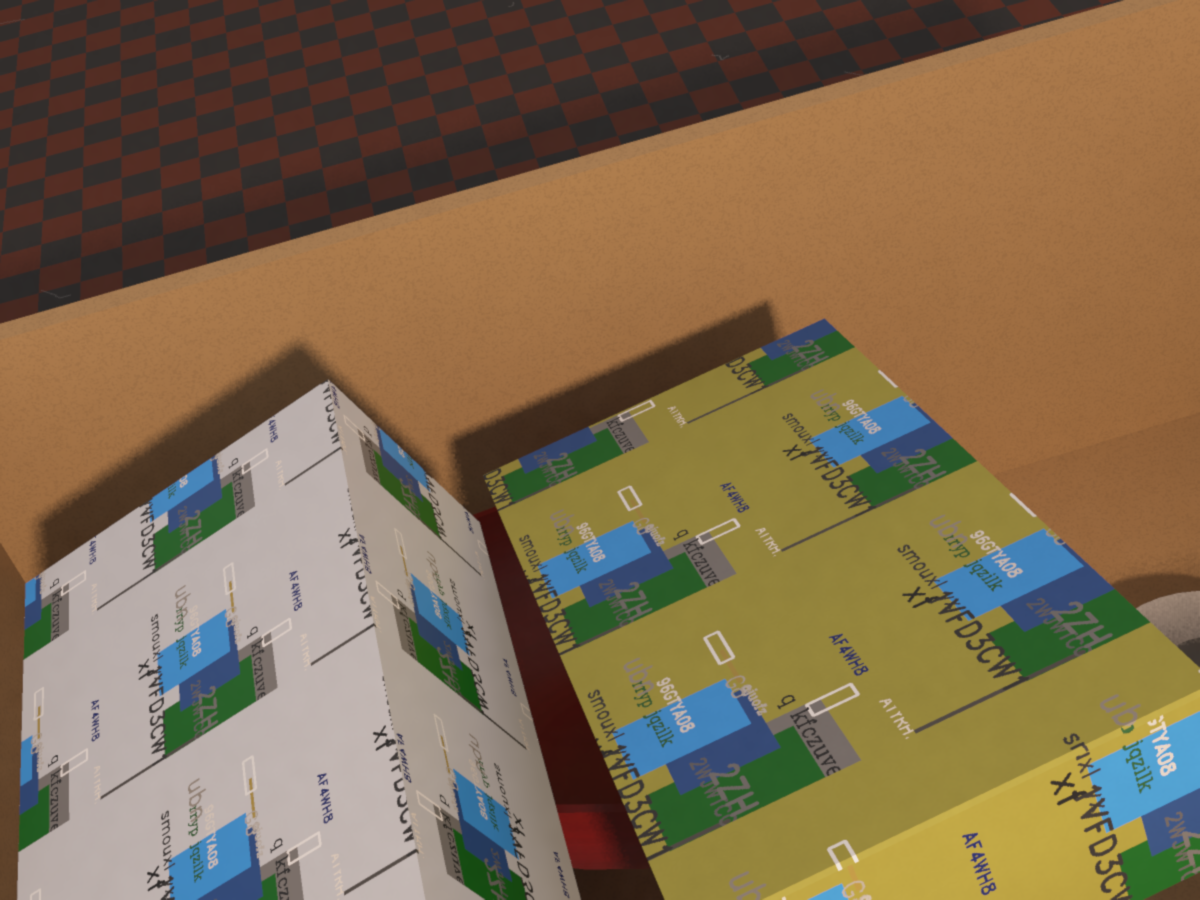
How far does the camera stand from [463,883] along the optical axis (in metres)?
0.292

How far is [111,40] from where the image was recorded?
3.015 ft

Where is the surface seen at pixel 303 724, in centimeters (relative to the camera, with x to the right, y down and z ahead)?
(-5.6, 5.2, 31.7)

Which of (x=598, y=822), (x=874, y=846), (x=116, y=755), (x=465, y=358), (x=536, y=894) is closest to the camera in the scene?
(x=874, y=846)

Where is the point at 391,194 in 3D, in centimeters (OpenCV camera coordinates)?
(-9.6, -11.7, 76.6)

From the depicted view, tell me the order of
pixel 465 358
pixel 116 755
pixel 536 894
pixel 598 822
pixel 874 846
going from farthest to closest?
pixel 465 358 → pixel 598 822 → pixel 116 755 → pixel 536 894 → pixel 874 846

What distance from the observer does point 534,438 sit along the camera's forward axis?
20.25 inches

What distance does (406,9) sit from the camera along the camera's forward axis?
0.887 meters

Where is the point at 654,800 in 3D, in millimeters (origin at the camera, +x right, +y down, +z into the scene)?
(10, 64, 305)

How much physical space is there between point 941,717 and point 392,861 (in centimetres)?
9.9

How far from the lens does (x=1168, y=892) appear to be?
45.7cm

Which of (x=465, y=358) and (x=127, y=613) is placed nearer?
(x=127, y=613)

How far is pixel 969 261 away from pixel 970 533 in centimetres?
19.0

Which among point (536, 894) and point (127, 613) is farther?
point (127, 613)

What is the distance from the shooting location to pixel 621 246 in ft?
1.556

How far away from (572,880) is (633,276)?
19.9 cm

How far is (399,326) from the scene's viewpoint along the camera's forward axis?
0.474 metres

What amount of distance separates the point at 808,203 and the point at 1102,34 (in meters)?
0.093

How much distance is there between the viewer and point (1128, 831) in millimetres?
288

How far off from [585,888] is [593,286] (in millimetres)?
175

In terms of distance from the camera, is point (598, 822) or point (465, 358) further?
point (465, 358)

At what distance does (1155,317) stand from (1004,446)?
0.213 ft

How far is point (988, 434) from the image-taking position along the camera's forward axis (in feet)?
1.845
